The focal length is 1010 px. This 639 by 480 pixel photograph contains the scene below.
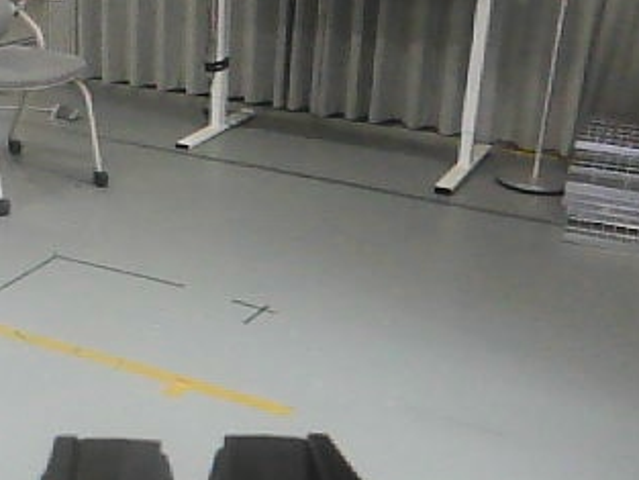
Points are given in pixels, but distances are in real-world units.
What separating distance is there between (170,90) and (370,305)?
2.384 meters

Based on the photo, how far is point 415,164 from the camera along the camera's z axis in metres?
3.964

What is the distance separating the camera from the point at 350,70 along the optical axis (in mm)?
4344

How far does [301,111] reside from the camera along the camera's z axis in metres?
4.527

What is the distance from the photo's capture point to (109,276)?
2721 mm

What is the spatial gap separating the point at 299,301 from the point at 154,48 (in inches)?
94.55

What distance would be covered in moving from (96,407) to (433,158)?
7.434 feet

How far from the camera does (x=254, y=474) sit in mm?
114

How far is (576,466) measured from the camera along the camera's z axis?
2.053m

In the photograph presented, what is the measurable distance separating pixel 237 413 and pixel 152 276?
0.742 metres

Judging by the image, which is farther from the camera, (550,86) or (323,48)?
(323,48)

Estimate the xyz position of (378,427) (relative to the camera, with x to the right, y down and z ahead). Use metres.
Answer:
(0.120, 0.389, 2.118)

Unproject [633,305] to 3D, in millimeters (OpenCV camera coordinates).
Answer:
(830, 175, 2841)

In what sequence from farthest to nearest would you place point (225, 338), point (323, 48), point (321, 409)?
1. point (323, 48)
2. point (225, 338)
3. point (321, 409)

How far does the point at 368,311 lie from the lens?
2653mm

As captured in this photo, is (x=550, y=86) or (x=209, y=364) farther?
(x=550, y=86)

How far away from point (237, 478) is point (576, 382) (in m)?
2.364

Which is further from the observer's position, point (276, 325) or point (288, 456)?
point (276, 325)

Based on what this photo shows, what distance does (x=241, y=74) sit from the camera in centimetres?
455.1

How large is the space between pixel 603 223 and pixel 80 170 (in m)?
1.783

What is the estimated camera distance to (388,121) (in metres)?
4.391

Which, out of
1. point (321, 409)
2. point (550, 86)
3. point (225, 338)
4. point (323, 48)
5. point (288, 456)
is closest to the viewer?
point (288, 456)

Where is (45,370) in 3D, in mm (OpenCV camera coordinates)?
(-610, 294, 2201)
